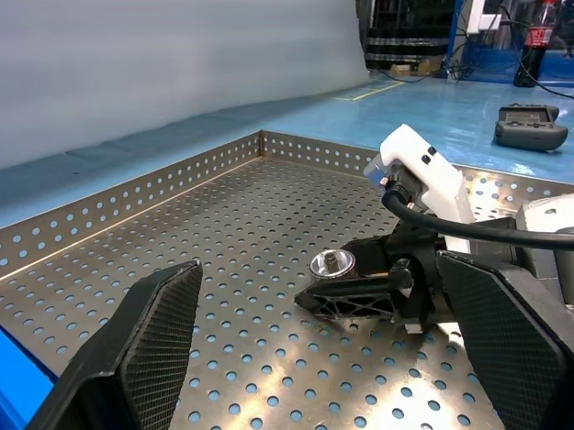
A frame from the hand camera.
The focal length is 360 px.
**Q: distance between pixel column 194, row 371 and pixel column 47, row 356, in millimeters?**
About 94 mm

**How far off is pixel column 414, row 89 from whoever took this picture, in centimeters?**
About 100.0 cm

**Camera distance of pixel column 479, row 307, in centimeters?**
About 8.0 cm

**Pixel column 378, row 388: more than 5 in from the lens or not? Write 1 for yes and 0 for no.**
1

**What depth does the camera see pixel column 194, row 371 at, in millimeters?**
About 208 mm

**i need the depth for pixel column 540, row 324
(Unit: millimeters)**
About 62 mm

